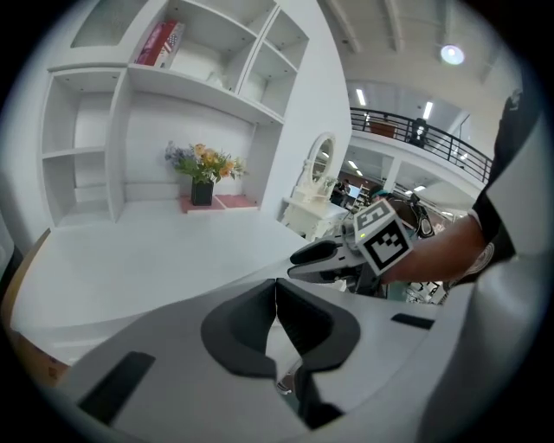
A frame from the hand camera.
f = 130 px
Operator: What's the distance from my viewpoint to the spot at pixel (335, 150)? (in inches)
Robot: Roughly 63 inches.
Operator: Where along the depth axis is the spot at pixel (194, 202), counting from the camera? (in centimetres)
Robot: The spot at pixel (194, 202) sits about 55 centimetres away.
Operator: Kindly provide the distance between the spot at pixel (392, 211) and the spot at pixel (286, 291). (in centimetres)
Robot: Around 15 centimetres, point to point.
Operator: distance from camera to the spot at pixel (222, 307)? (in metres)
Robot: Maybe 0.06 metres.
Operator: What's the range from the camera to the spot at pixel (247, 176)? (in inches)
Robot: Around 33 inches.
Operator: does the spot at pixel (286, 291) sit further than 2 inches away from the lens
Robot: yes
